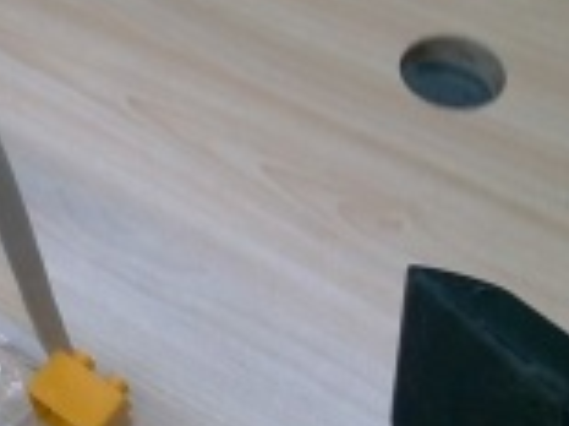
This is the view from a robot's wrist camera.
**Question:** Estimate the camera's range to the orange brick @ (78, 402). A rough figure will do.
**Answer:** 265 mm

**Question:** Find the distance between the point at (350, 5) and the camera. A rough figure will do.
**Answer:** 438 mm

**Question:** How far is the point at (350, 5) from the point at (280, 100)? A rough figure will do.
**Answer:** 78 mm

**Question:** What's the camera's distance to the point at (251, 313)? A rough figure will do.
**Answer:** 328 mm

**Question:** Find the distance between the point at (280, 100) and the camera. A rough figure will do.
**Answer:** 395 mm

